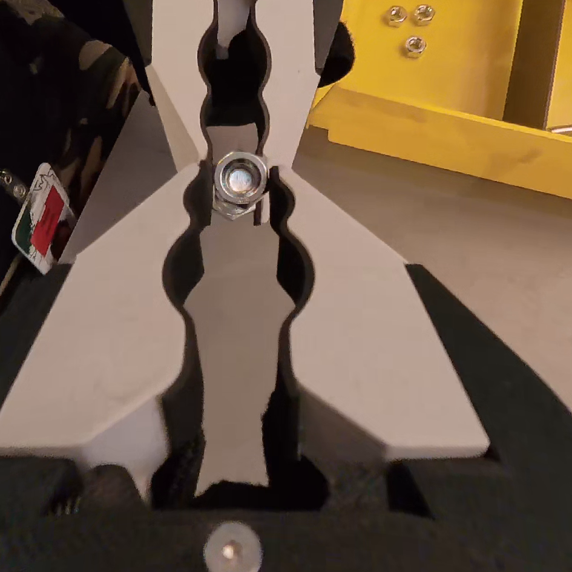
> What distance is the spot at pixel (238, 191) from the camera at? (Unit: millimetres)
About 148 millimetres.
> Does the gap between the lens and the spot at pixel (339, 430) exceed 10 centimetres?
No
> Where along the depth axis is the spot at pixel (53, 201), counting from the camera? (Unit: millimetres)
Somewhere near 362 millimetres.
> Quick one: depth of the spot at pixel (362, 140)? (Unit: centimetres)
The camera is 37 centimetres from the spot at pixel (362, 140).
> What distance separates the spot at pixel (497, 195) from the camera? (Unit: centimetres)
The depth is 39 centimetres.
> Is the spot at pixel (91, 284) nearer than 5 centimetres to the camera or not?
No
